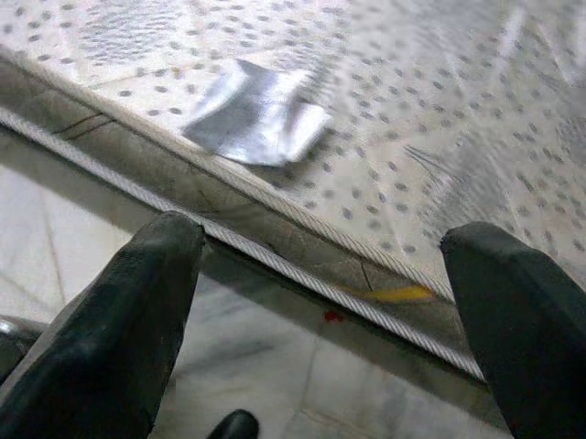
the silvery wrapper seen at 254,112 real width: 0.097 meters
